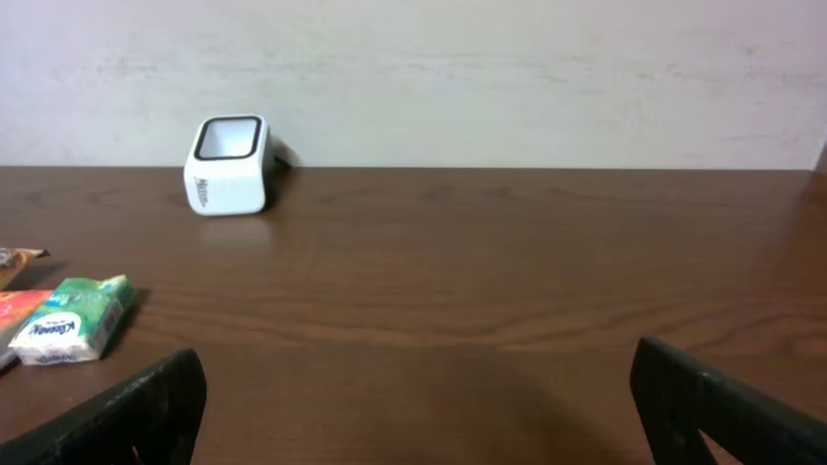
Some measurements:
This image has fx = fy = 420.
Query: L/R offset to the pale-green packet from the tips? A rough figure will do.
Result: 24 cm left.
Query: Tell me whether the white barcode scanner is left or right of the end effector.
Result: Left.
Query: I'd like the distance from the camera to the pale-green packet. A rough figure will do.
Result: 30 cm.
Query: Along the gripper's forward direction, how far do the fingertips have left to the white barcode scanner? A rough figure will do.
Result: 39 cm.
